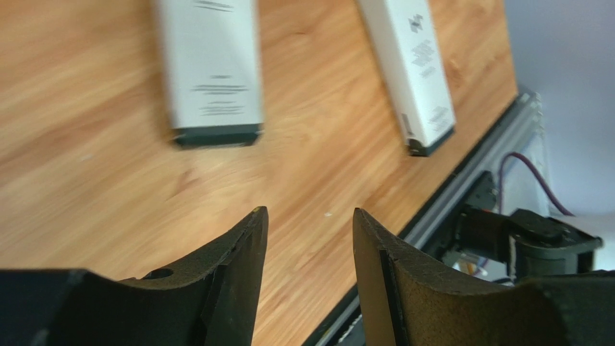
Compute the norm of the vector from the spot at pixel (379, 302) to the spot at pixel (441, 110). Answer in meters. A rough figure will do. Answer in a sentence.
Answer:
A straight line from the spot at pixel (379, 302) to the spot at pixel (441, 110) would be 0.29 m long.
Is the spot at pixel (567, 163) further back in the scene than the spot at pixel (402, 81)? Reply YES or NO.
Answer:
YES
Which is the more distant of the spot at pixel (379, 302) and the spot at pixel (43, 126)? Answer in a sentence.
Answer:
Comparing the spot at pixel (379, 302) with the spot at pixel (43, 126), the object at greater depth is the spot at pixel (43, 126).
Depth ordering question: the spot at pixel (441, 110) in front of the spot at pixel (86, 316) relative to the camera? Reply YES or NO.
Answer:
NO
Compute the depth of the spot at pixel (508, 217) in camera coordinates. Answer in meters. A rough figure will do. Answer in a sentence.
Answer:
The spot at pixel (508, 217) has a depth from the camera of 0.38 m.
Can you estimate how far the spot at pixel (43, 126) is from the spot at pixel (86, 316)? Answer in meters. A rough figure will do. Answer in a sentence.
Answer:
distance from the spot at pixel (86, 316) to the spot at pixel (43, 126) is roughly 0.20 m
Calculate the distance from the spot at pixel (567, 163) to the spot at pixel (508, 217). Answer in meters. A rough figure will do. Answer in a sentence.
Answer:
The segment joining the spot at pixel (567, 163) and the spot at pixel (508, 217) has a length of 0.34 m.
